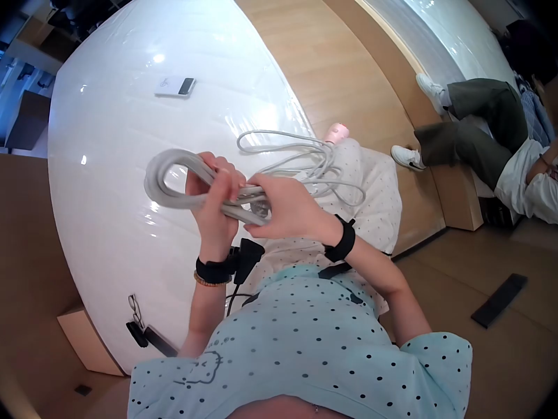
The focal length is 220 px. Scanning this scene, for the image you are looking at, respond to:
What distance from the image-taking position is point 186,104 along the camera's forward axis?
21.37 inches

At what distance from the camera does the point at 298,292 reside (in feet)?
0.982

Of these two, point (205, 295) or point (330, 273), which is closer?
point (205, 295)

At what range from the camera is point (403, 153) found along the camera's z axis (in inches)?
37.27

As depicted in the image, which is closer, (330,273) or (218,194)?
(218,194)

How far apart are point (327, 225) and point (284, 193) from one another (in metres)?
0.075

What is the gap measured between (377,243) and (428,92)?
82.9cm

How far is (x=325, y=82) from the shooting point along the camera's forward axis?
3.368 feet

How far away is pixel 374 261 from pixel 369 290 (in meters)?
0.119

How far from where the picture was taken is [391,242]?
18.85 inches

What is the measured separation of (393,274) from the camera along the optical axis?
0.299m

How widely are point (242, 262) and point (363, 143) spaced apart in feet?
3.070

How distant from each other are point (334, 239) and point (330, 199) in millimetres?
223

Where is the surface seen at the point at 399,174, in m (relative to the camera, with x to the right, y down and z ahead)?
(0.663, -0.198, 1.032)

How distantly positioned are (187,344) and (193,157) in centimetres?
28.3

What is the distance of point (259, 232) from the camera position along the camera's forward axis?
0.296 meters

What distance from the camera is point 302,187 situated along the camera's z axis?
1.014ft

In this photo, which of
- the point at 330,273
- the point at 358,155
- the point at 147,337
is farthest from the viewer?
the point at 147,337

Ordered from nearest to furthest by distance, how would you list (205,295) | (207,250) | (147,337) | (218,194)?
(218,194) < (207,250) < (205,295) < (147,337)

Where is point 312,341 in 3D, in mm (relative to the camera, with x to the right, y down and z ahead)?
(36, 138, 192)

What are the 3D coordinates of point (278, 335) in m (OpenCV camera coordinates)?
(0.000, 0.134, 0.202)

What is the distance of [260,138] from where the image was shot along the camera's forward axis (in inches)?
21.01

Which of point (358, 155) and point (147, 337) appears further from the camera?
point (147, 337)
